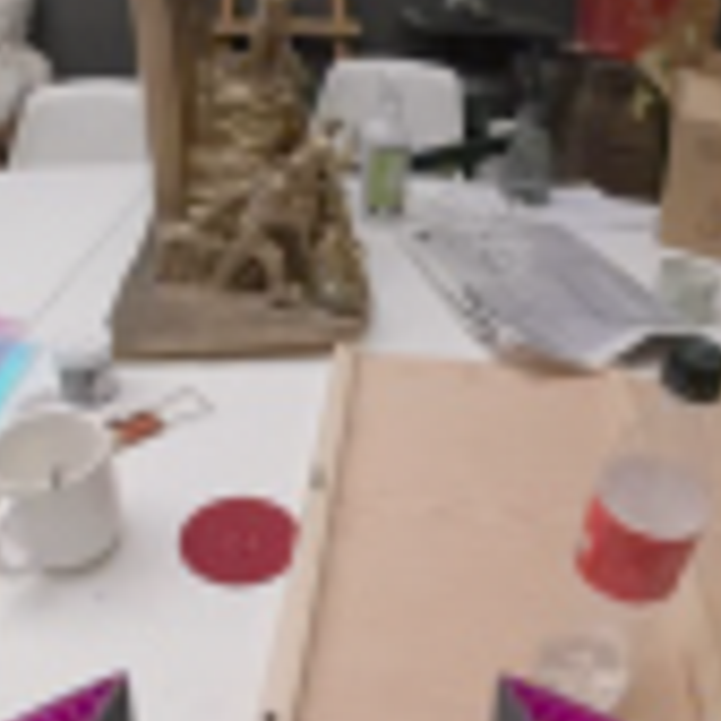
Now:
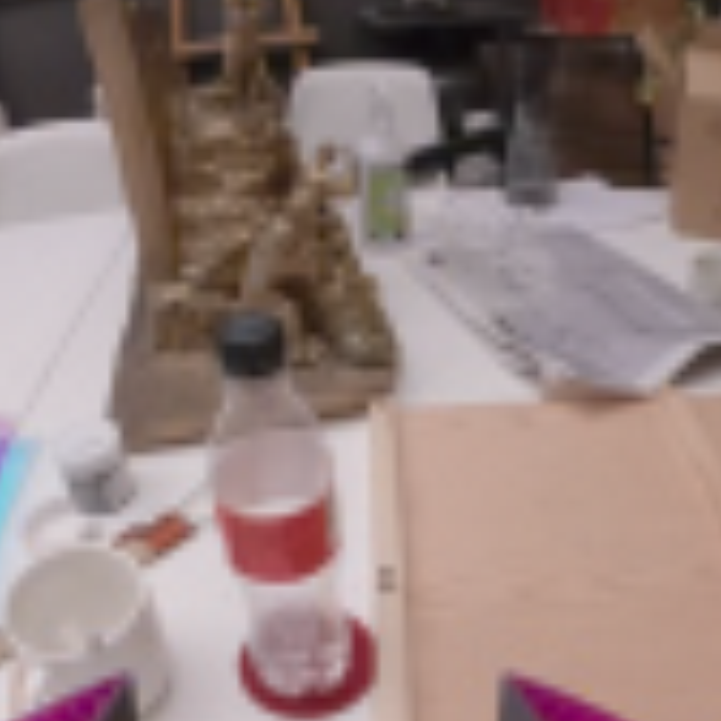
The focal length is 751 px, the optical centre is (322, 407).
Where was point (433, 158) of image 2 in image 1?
[451, 156]
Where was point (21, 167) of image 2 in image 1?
[60, 117]
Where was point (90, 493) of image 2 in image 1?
[77, 385]
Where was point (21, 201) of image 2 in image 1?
[56, 148]
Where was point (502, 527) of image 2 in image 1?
[432, 458]
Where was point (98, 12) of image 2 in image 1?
out of view
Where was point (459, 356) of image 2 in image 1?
[426, 316]
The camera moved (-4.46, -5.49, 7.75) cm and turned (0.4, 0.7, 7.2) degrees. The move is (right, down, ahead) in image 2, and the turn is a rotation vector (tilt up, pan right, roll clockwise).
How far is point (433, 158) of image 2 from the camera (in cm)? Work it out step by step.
Same point in image 1: (451, 156)
Lens distortion: too large to triangulate
Depth by eye ~ 189.3 cm
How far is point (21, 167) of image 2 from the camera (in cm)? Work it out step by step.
Same point in image 1: (60, 117)
Lens distortion: too large to triangulate
Depth by eye ~ 151.7 cm
